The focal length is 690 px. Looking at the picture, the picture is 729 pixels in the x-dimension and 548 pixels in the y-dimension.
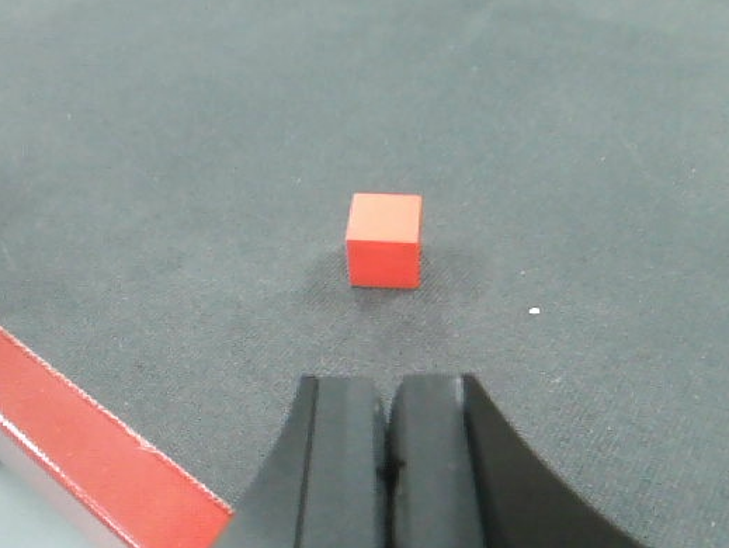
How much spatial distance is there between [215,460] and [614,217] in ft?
0.80

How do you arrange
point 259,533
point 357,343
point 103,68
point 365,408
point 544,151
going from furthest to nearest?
point 103,68
point 544,151
point 357,343
point 365,408
point 259,533

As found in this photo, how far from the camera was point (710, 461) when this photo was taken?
0.928 ft

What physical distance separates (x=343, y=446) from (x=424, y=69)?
442mm

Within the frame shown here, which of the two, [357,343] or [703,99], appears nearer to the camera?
[357,343]

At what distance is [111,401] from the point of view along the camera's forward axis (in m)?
0.32

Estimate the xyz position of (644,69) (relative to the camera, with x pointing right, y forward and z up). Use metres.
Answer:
(0.198, 0.483, 0.146)

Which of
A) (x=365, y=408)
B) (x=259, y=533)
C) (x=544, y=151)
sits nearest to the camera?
(x=259, y=533)

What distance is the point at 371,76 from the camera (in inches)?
19.42

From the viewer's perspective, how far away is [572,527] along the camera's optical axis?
0.260 ft

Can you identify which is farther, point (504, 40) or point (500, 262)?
point (504, 40)

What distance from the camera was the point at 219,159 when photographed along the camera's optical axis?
1.421 feet

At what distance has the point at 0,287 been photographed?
369 mm

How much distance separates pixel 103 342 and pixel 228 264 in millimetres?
72

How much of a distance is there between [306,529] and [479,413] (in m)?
0.03

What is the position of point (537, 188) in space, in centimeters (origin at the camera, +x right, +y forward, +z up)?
(10.1, 40.0, 5.0)

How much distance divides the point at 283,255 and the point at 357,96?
158 millimetres

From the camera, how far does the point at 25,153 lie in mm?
447

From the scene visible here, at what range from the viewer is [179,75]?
0.51m

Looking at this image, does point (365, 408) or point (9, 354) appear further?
point (9, 354)

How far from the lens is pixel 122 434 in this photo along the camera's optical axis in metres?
0.30

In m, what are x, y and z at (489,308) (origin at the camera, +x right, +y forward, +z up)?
(0.061, 0.341, -0.017)

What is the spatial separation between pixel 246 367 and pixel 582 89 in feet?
1.00
